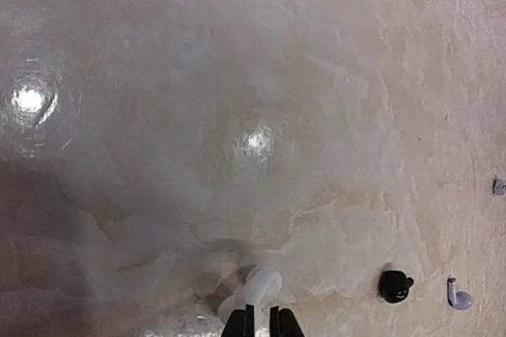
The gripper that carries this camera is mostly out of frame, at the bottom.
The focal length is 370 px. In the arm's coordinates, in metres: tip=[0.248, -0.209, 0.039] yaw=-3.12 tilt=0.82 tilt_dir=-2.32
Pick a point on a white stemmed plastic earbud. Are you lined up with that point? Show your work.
White stemmed plastic earbud: at (459, 301)
Spot straight below the gripper: (204, 294)
Gap right in the image ≈ 0.204 m
Gap up in the image ≈ -0.059 m
Image right, in the arm's axes = (cos(yaw), sin(yaw)) = (cos(-3.12), sin(-3.12)) = (-1.000, -0.022)
Image up, in the arm's axes = (-sin(yaw), cos(yaw)) = (0.022, -1.000)
Move = gap right × image right + gap up × image up = 0.204 × (-1.000, -0.022) + (-0.059) × (0.022, -1.000) = (-0.205, 0.055) m
Goal = tip + move = (0.248, -0.209) + (-0.205, 0.055) = (0.043, -0.154) m
Length of the move = √((-0.205)² + 0.055²) = 0.212 m
Lined up (within 0.02 m)? 0.212 ≥ 0.02, so no
